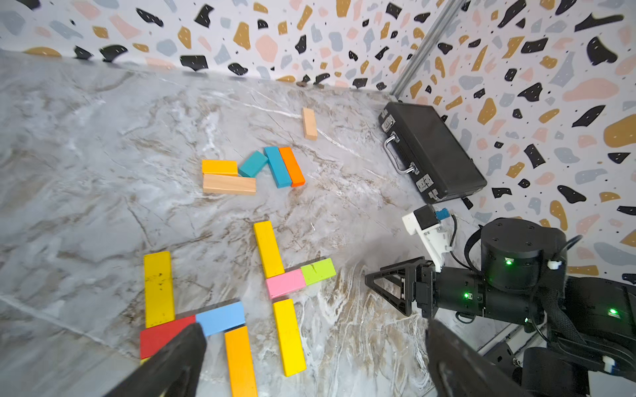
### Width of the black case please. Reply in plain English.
About 303 mm.

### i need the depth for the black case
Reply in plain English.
Approximately 557 mm.

